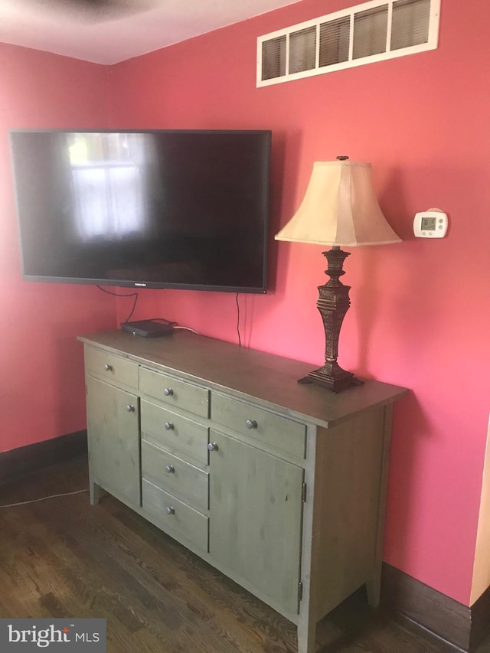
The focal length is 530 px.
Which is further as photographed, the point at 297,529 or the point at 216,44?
the point at 216,44

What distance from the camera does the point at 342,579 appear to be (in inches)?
74.6

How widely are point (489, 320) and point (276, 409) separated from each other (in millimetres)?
750

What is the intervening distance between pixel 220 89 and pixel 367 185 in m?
1.08

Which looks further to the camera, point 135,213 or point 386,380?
point 135,213

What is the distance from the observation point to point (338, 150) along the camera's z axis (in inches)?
80.9

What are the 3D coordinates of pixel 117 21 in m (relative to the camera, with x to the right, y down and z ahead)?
(-0.57, -1.37, 2.37)

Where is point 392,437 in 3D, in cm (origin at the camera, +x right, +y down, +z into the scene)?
(56, 42, 200)

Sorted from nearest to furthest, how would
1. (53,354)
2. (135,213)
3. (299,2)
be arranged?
(299,2), (135,213), (53,354)

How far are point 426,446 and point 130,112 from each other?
2.36 m

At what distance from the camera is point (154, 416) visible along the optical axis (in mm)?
2270

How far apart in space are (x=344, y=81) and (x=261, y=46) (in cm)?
48

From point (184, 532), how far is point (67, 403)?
1.32 m

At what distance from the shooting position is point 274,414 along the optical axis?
5.80ft

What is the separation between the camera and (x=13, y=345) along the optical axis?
2.89 m

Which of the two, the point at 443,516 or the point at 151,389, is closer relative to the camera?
the point at 443,516

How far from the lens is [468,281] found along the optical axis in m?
1.75

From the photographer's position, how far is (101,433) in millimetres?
2600

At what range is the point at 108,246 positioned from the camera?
2.56 m

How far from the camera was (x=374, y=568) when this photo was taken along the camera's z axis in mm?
2047

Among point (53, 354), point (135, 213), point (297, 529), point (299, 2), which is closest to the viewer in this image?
point (297, 529)

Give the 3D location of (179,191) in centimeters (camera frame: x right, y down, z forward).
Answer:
(-30, -61, 238)

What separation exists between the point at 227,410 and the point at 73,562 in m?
1.04
